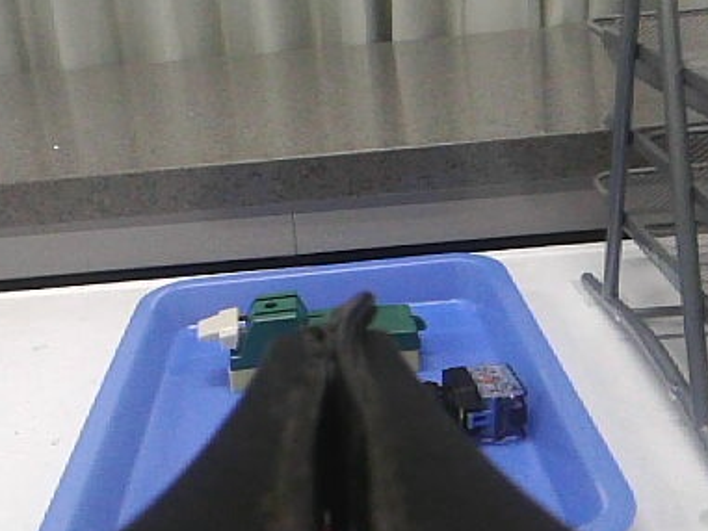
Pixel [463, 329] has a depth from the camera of 62.5 centimeters.
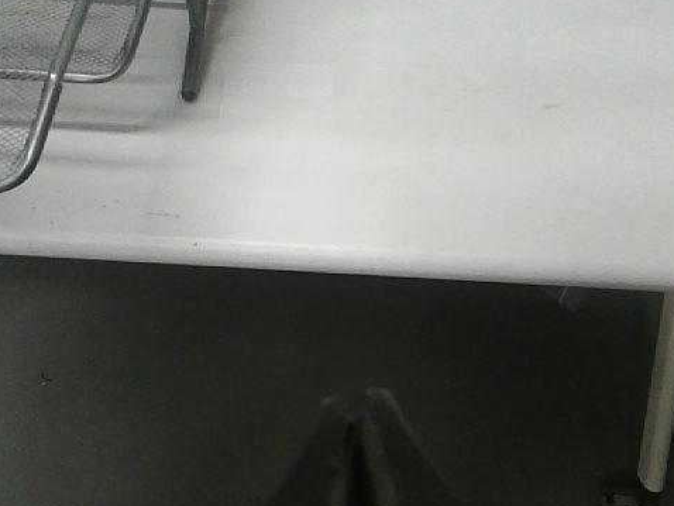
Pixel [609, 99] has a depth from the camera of 47.4 centimeters.
